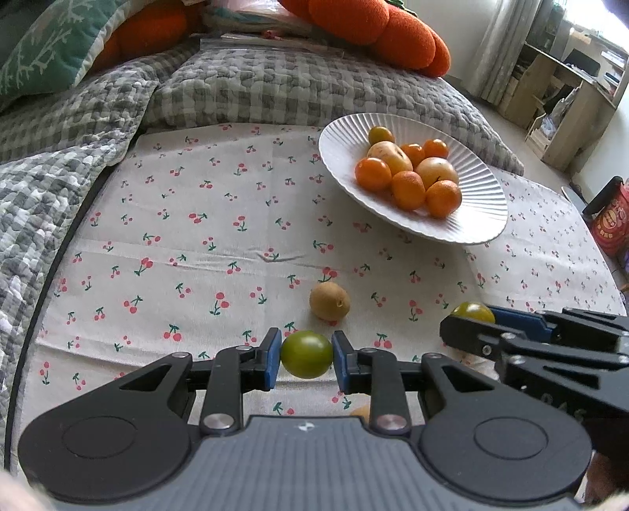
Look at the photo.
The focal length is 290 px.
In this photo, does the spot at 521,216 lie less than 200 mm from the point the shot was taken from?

no

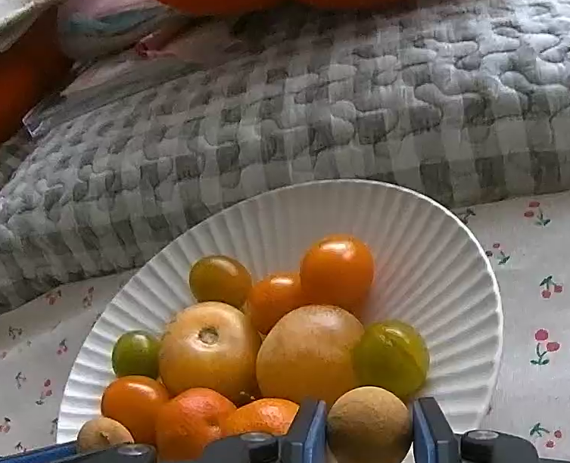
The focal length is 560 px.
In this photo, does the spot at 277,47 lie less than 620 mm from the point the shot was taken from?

yes

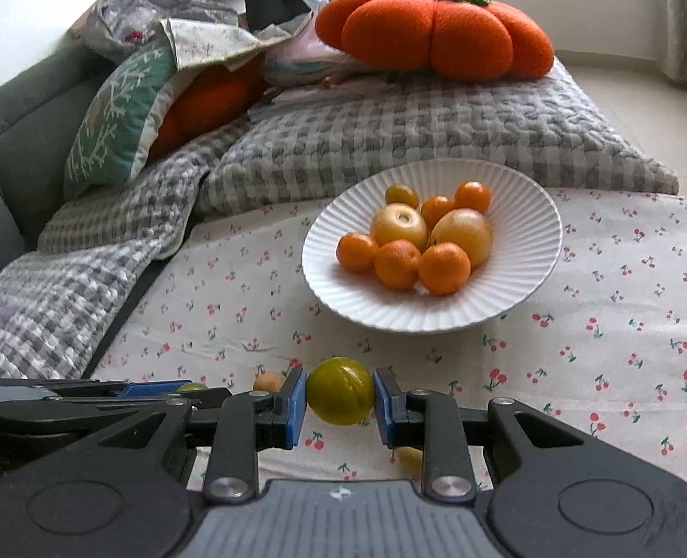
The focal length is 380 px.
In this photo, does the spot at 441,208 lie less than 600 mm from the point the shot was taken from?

yes

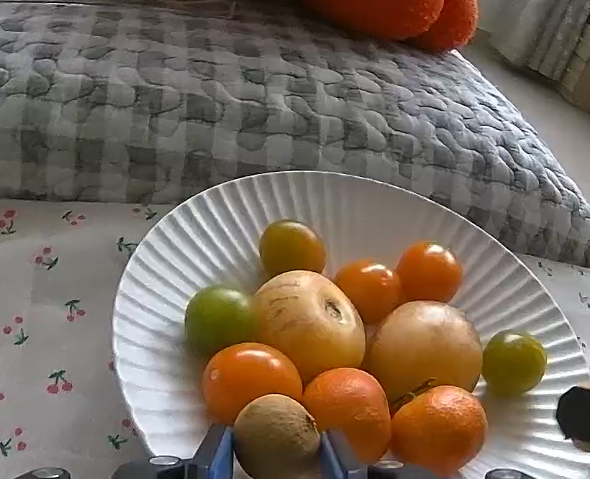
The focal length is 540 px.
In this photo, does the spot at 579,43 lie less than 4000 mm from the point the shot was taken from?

yes

